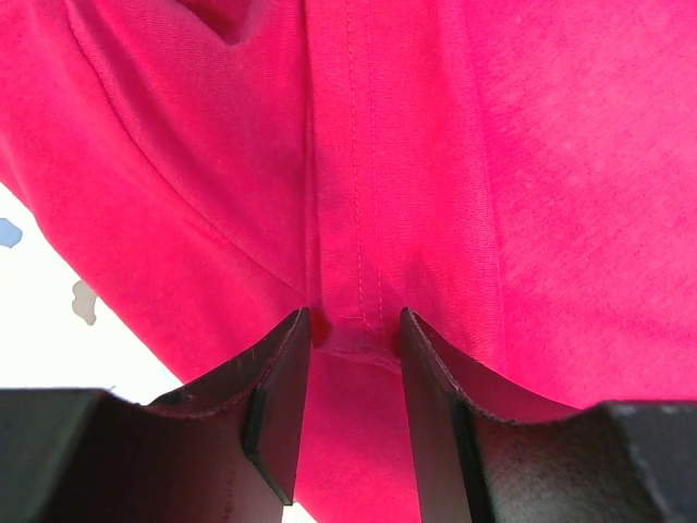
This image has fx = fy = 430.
> What's the distance to the spot at column 333, row 385 from the camera position? I need it in cm. Number only.
16.7
> Would the spot at column 321, row 133 be more than 33 cm from the camera in this shot?
No
> distance camera the spot at column 173, row 17
I need it in cm. Number only.
13.4
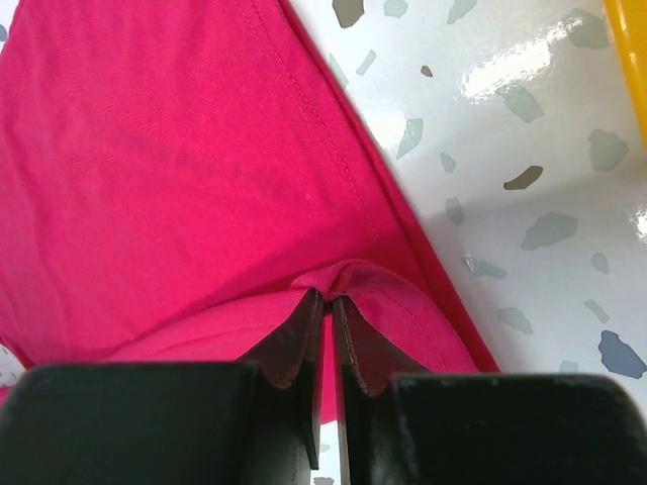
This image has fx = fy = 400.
> What's the distance to the spot at column 307, row 308 from the camera position? I need it in cm. Number only.
11.8
> Would the spot at column 590, row 221 be more than 30 cm from the camera in this shot?
No
> distance camera the spot at column 554, row 315
I need it in cm. Number only.
15.7
